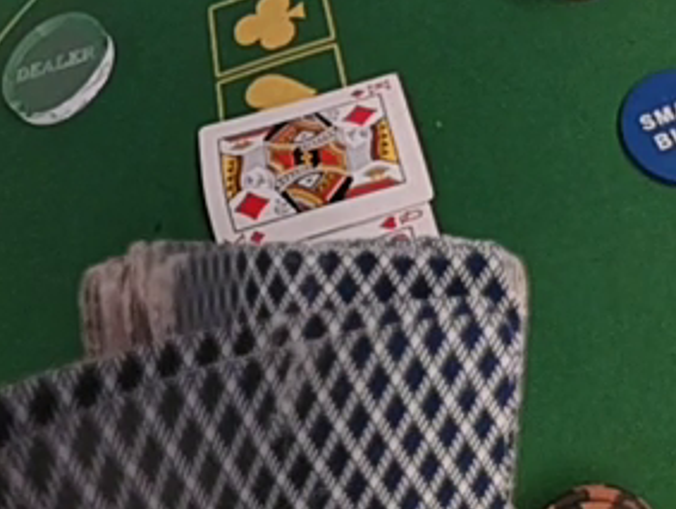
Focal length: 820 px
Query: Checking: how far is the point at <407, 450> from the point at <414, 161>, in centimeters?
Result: 24.2cm.
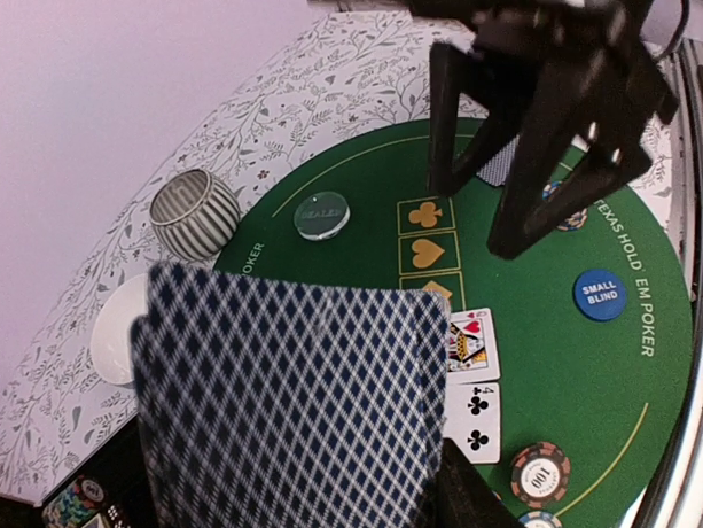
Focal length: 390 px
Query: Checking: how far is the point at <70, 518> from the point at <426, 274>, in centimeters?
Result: 42.8cm.
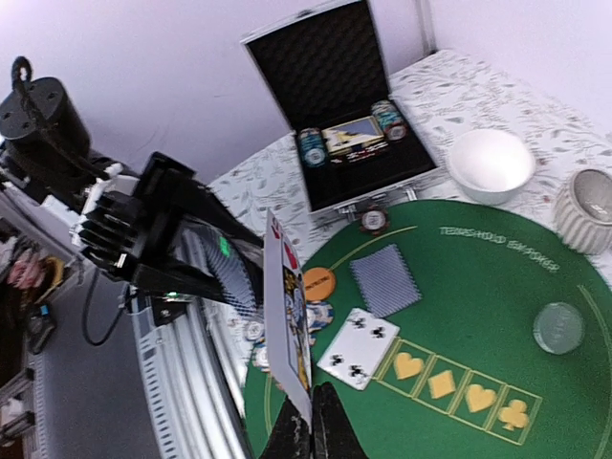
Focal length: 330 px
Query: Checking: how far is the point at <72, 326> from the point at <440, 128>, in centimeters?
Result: 83.6cm.
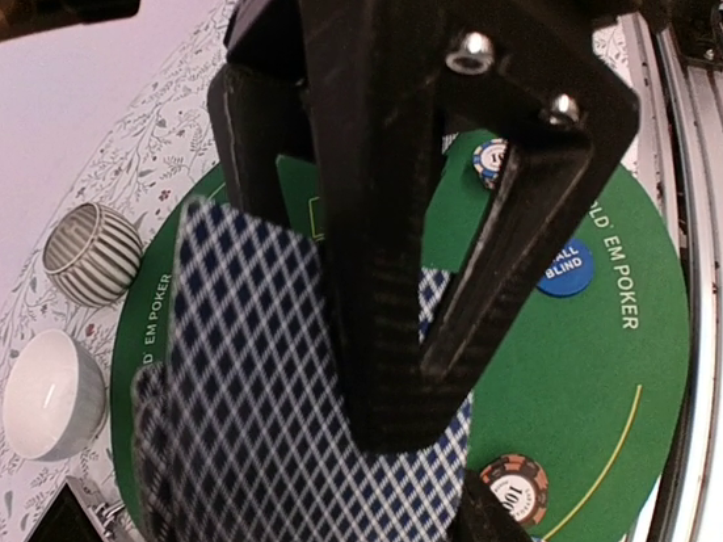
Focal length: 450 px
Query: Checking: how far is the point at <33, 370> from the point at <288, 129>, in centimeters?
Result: 38.8cm.
